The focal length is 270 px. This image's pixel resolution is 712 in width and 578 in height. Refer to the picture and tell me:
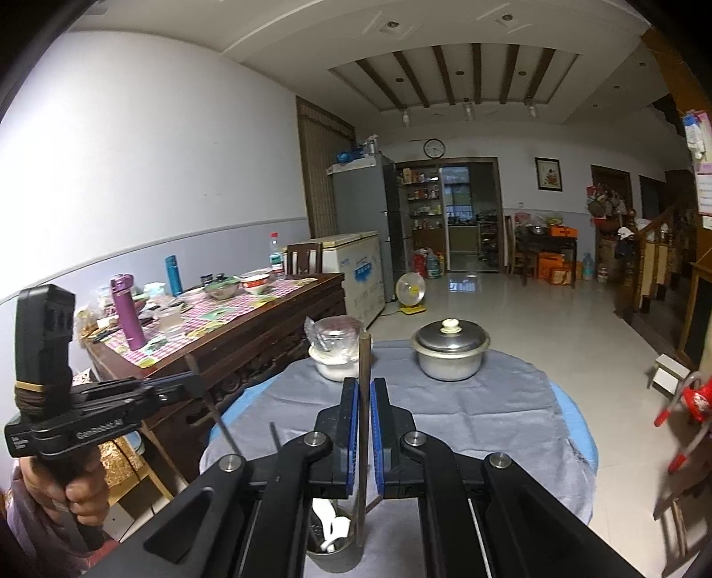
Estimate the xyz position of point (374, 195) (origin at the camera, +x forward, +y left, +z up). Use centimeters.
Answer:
(288.9, -15.8, 133.9)

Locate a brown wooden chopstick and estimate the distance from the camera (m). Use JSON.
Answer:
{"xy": [364, 356], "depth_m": 0.115}

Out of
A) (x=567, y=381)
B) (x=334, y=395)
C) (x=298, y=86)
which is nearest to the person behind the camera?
(x=334, y=395)

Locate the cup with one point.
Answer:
[334, 556]

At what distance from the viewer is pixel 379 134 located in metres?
3.957

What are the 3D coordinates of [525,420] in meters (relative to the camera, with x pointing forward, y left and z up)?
(0.487, -0.363, -0.234)

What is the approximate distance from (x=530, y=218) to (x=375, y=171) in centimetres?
272.8

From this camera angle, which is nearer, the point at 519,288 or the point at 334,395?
the point at 334,395

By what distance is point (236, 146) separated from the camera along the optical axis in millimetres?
1675

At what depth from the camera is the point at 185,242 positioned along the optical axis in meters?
1.410

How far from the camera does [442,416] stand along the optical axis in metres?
0.560

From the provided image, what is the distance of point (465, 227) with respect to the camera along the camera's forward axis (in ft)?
15.125

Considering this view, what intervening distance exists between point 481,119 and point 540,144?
1.078 meters

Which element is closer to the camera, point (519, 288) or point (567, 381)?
point (567, 381)

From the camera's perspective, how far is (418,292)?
2.854 m

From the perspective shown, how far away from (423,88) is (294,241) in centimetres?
262.1

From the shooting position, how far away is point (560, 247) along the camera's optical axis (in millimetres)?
3194

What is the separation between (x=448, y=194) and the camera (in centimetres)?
442.7

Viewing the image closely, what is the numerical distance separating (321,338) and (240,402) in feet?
0.946
